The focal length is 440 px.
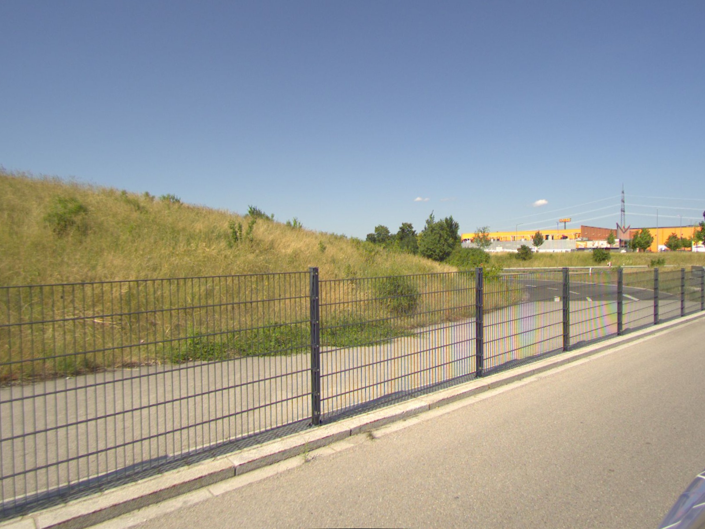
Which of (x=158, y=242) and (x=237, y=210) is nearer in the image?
(x=158, y=242)

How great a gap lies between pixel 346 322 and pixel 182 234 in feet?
28.3

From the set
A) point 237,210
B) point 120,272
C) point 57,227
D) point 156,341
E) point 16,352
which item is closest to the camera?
point 16,352

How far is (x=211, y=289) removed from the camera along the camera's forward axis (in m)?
13.0

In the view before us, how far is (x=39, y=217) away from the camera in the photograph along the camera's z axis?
1349 centimetres

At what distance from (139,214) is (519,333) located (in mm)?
16770

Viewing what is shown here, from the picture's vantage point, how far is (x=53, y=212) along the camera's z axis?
1473 cm

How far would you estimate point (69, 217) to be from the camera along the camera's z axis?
48.1 feet

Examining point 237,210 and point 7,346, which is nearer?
point 7,346

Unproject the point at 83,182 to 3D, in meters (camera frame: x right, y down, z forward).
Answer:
(-14.37, -4.20, 23.60)

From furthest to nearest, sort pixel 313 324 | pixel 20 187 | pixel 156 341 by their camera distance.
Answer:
pixel 20 187 > pixel 313 324 > pixel 156 341

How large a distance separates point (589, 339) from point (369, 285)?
8.88 meters

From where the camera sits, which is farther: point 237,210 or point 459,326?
point 237,210

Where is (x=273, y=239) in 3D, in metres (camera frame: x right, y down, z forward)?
(-3.81, -1.16, 21.23)

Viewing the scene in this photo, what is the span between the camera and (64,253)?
483 inches

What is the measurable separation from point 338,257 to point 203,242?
6.54 meters

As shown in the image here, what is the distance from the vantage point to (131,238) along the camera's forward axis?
609 inches

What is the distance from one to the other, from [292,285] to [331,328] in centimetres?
505

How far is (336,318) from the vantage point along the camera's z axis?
35.0 ft

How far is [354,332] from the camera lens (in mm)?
10210

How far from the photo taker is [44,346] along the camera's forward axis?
7.14 metres

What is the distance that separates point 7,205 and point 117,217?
11.0 ft

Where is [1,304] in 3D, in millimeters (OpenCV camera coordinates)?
(-7386, 815, 9372)
